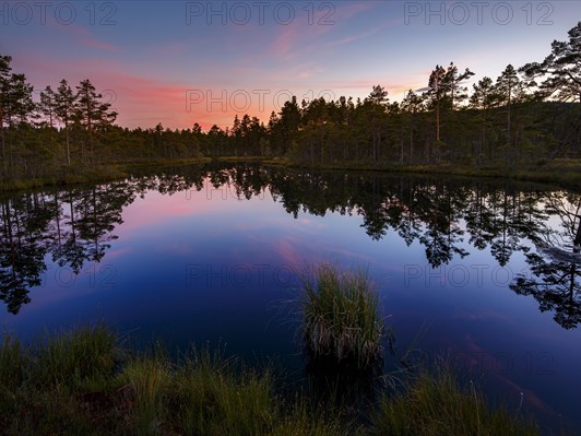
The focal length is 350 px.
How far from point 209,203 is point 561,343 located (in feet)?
99.3

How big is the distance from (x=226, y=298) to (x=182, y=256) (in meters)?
6.31

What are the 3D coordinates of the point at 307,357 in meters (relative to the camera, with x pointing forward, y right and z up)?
(7.71, 0.38, -3.10)

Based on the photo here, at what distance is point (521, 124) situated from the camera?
53679mm

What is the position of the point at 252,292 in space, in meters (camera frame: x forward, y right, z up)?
(12.14, -1.31, -2.59)

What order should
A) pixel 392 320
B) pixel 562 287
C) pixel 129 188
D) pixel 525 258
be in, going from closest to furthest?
pixel 392 320, pixel 562 287, pixel 525 258, pixel 129 188

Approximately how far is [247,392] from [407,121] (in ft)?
231

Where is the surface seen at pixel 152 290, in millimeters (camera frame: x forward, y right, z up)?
(12516, -4951, -2586)

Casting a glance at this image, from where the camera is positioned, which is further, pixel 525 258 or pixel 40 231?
pixel 40 231

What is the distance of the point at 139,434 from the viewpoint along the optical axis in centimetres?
416

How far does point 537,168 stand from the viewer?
4433cm

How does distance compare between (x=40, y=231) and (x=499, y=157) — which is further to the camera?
(x=499, y=157)

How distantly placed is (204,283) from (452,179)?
44.5 m

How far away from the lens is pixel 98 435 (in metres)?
4.05

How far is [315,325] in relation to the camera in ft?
25.6

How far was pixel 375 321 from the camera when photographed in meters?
7.66

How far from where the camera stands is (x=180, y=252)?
57.9ft

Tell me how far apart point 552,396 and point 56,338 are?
926cm

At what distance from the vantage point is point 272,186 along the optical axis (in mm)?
49768

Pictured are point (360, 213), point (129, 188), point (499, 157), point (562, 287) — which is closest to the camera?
point (562, 287)

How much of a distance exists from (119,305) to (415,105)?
7058cm

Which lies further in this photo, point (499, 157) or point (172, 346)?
point (499, 157)

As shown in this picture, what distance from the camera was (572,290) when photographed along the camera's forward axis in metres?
11.4
